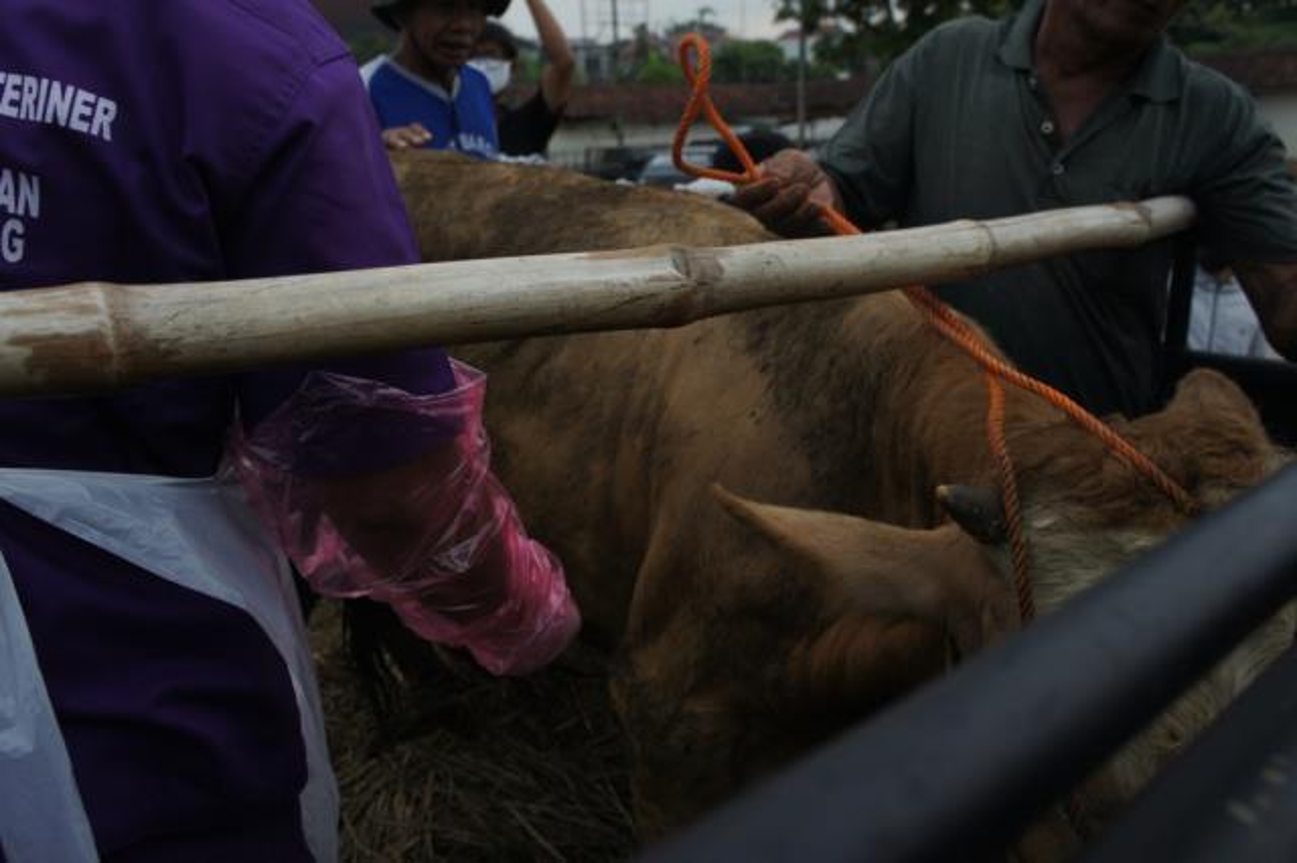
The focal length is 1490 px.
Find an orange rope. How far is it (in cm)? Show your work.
Location: (935, 321)
Edges: (679, 45), (1182, 511)
Span in the image = √((1182 − 679)² + (511 − 45)²) = 686 px
Actual span ≈ 82.2 cm
Depth = focal length × actual span / span in the image = 1490 × 82.2 / 686 = 178.5 cm
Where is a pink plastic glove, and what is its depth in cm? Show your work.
Location: (408, 513)
Edges: (274, 412), (566, 643)
Span in the image = √((566 − 274)² + (643 − 412)²) = 372 px
Actual span ≈ 39.3 cm
Depth = focal length × actual span / span in the image = 1490 × 39.3 / 372 = 157.4 cm
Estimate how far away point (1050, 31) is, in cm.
242.4
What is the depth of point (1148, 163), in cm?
231.6
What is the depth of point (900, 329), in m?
2.051
